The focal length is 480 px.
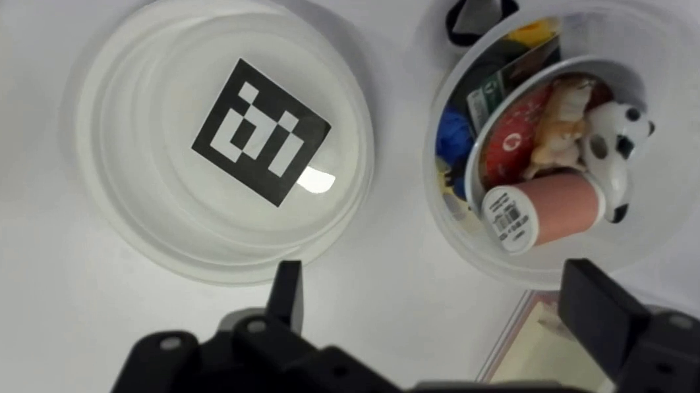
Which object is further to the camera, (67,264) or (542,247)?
(67,264)

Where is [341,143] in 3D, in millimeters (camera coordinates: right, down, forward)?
(-4, -27, 242)

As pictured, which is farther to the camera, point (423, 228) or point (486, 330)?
point (486, 330)

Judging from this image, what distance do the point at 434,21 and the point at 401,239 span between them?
11.8 cm

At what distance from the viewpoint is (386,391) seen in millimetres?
85

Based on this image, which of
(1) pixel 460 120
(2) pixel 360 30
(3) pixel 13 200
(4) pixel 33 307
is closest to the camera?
(1) pixel 460 120

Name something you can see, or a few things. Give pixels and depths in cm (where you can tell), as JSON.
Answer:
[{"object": "black-and-white square marker", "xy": [260, 131], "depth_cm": 24.4}, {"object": "white round lid", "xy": [129, 170], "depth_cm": 25.4}, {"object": "pink thread spool", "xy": [567, 207]}, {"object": "clear plastic tub", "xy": [682, 177]}]

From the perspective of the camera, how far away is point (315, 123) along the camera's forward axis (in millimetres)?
238

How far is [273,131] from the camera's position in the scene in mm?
243

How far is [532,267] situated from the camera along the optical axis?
204 mm

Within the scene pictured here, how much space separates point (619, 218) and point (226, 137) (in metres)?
0.188

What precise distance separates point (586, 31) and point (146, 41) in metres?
0.192

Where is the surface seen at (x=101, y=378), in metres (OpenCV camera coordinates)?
(-0.161, 0.118, 0.306)

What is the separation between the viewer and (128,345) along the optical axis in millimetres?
298

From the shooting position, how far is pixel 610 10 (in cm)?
18.1

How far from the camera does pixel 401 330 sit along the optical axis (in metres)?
0.299

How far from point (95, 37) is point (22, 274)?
14.8 centimetres

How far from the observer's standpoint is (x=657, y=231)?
7.93 inches
